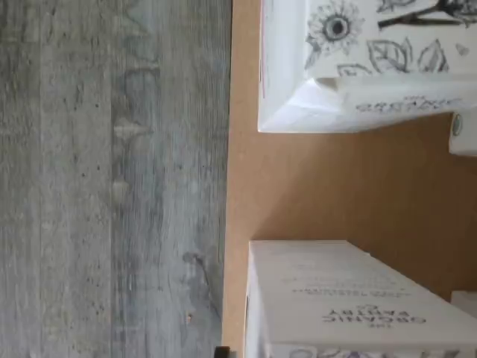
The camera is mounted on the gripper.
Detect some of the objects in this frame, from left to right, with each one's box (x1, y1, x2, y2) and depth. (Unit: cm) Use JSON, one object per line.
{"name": "white printed box", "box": [244, 241, 477, 358], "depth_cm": 15.4}
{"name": "white printed box", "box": [259, 0, 477, 132], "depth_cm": 11.2}

